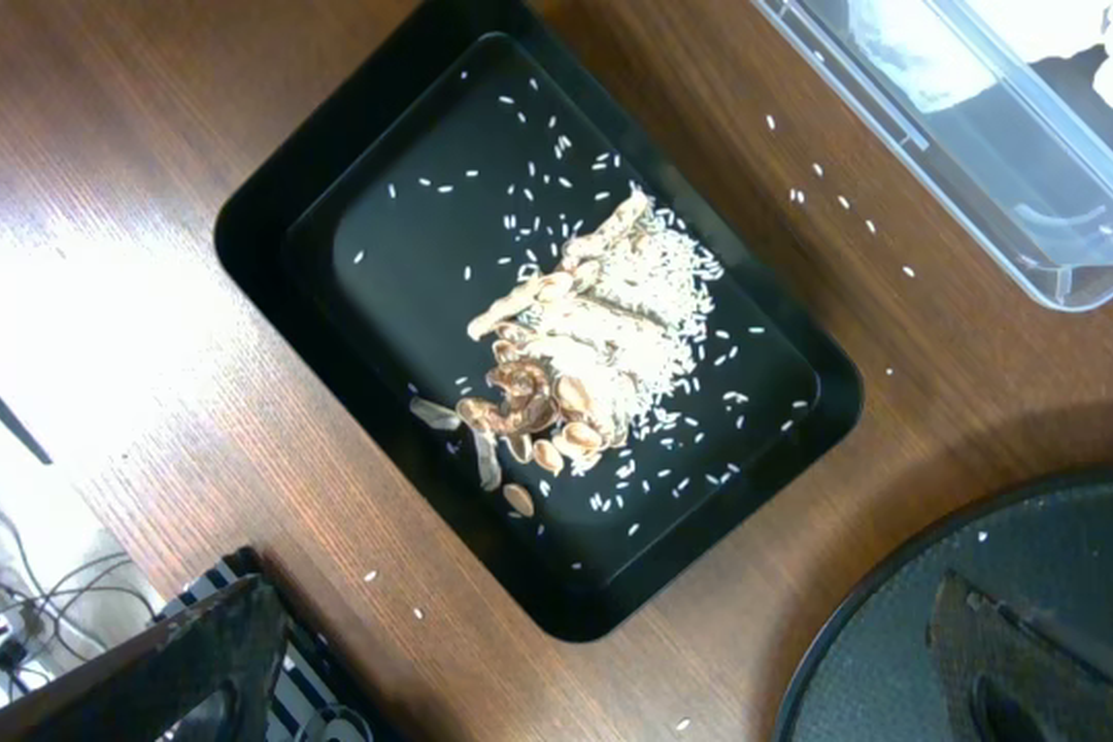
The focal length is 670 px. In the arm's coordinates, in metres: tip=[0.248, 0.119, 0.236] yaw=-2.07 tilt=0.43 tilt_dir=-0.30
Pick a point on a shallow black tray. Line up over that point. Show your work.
Shallow black tray: at (347, 256)
Spot straight below the gripper: (651, 423)
Error right in the picture ≈ -0.160 m
Error up in the picture ≈ 0.084 m
Picture right, in the arm's axes = (cos(yaw), sin(yaw)) = (cos(-2.07), sin(-2.07)) = (-0.479, -0.878)
Picture up, in the arm's axes = (-sin(yaw), cos(yaw)) = (0.878, -0.479)
Move = error right × picture right + error up × picture up = -0.160 × (-0.479, -0.878) + 0.084 × (0.878, -0.479) = (0.150, 0.100) m
Goal = tip + move = (0.248, 0.119) + (0.150, 0.100) = (0.398, 0.219) m
Distance to move = √(0.150² + 0.100²) = 0.180 m
Lined up already (within 0.02 m)? 0.180 ≥ 0.02, so no
